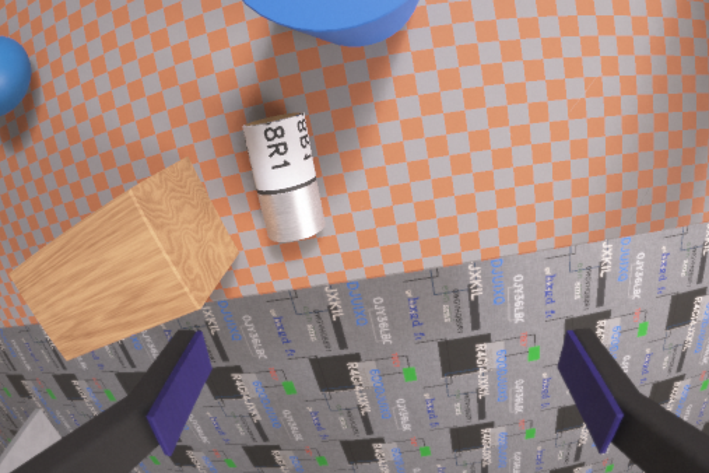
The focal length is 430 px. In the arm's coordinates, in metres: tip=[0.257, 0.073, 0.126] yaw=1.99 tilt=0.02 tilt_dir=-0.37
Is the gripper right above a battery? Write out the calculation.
Battery: pixel (284, 177)
Where the gripper would land: (386, 222)
Error right in the image ≈ -0.040 m
Error up in the image ≈ 0.029 m
Image right, in the arm's axes = (cos(yaw), sin(yaw)) = (cos(1.99), sin(1.99)) = (-0.407, 0.913)
Image up, in the arm's axes = (-sin(yaw), cos(yaw)) = (-0.913, -0.407)
Move = error right × image right + error up × image up = -0.040 × (-0.407, 0.913) + 0.029 × (-0.913, -0.407) = (-0.010, -0.048) m
Target = tip + move = (0.257, 0.073) + (-0.010, -0.048) = (0.247, 0.025) m
Distance to move = √((-0.010)² + (-0.048)²) = 0.049 m
Lined up (within 0.02 m)? 0.049 ≥ 0.02, so no
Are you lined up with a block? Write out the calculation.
Block: pixel (129, 263)
Where the gripper would land: (386, 222)
Error right in the image ≈ -0.101 m
Error up in the image ≈ 0.004 m
Image right, in the arm's axes = (cos(yaw), sin(yaw)) = (cos(1.99), sin(1.99)) = (-0.407, 0.913)
Image up, in the arm's axes = (-sin(yaw), cos(yaw)) = (-0.913, -0.407)
Move = error right × image right + error up × image up = -0.101 × (-0.407, 0.913) + 0.004 × (-0.913, -0.407) = (0.037, -0.094) m
Target = tip + move = (0.257, 0.073) + (0.037, -0.094) = (0.294, -0.021) m
Distance to move = √(0.037² + (-0.094)²) = 0.101 m
Lined up (within 0.02 m)? 0.101 ≥ 0.02, so no
